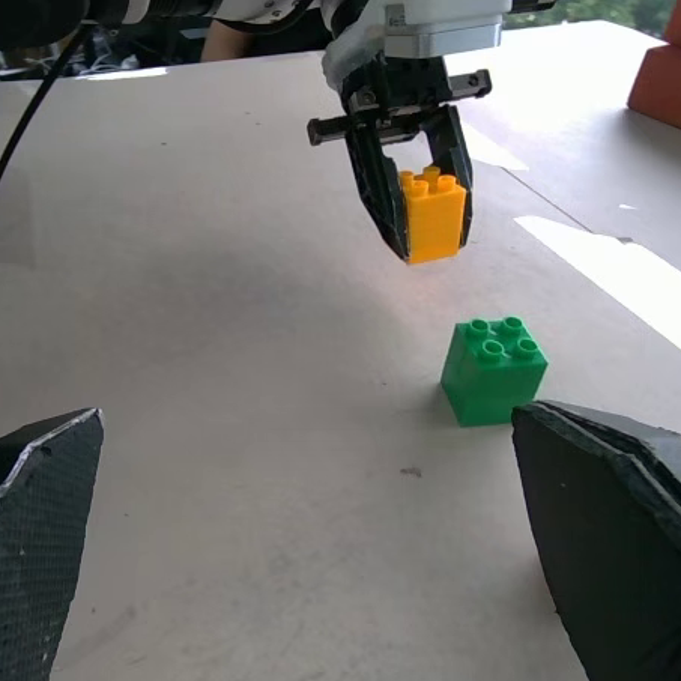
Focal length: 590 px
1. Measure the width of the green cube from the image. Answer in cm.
4.6
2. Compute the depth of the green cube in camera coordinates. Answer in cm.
24.5
